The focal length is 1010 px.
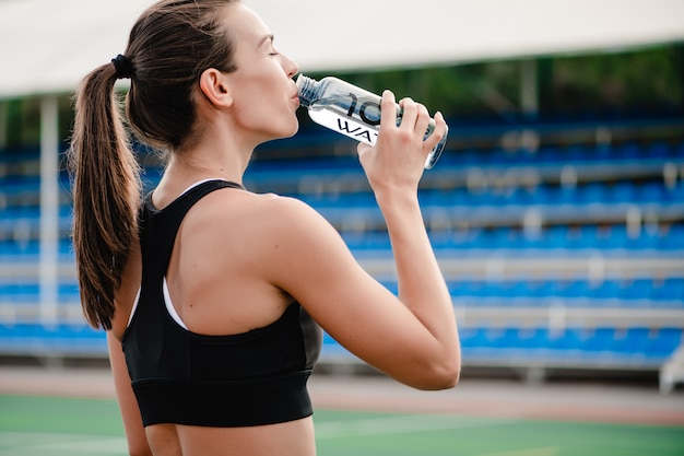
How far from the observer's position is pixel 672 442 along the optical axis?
23.8 ft

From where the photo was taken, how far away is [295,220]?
1.53m

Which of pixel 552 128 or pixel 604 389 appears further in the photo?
pixel 552 128

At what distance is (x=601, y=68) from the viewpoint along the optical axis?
2311 cm

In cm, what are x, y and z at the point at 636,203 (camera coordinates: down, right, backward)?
(-27, 335, -1155)

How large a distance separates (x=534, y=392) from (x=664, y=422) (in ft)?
7.22

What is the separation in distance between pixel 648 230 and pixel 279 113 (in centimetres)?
1060

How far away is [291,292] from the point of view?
5.10 feet

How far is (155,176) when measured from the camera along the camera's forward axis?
15.2 m

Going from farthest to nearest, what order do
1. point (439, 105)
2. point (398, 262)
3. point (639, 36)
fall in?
1. point (439, 105)
2. point (639, 36)
3. point (398, 262)

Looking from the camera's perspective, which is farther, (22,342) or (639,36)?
(22,342)

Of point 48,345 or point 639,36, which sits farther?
point 48,345

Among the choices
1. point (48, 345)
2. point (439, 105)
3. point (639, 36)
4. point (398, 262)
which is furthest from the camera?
point (439, 105)

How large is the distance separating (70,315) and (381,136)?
1233cm

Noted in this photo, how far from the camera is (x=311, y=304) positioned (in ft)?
5.08

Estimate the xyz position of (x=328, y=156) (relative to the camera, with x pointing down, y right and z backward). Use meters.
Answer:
(-1.09, -0.21, -15.54)

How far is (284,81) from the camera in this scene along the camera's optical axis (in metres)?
1.76

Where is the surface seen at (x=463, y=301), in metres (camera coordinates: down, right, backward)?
(0.84, 1.40, -11.63)

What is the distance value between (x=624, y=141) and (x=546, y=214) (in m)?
3.07

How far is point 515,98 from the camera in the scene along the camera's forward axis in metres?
23.0

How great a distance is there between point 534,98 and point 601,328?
458 centimetres

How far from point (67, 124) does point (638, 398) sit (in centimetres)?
1524

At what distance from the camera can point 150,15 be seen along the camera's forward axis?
1751mm
